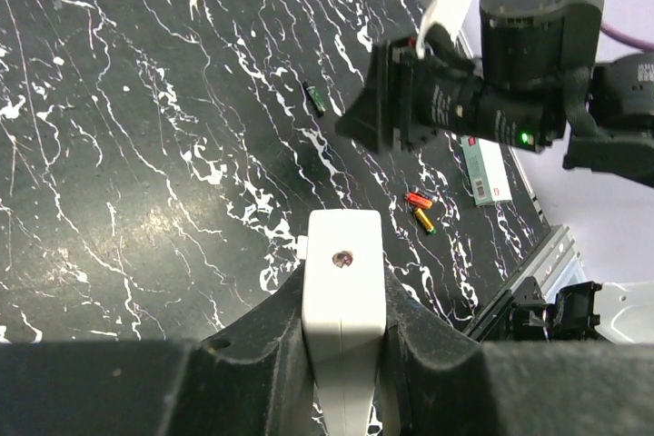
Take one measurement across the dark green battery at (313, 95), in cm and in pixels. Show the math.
Real span ~ 4.3 cm
Endpoints: (306, 81), (324, 114)
Span in the image = sqrt((324 - 306)**2 + (114 - 81)**2) = 38 px
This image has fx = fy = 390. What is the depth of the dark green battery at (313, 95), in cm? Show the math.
Depth = focal length * real span / span in the image = 390 * 4.3 / 38 = 44.1 cm
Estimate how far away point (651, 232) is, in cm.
68.0
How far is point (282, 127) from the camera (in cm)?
42.4
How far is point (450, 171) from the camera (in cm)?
59.1
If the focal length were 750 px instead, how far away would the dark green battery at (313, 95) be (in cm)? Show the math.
Depth = focal length * real span / span in the image = 750 * 4.3 / 38 = 84.9 cm
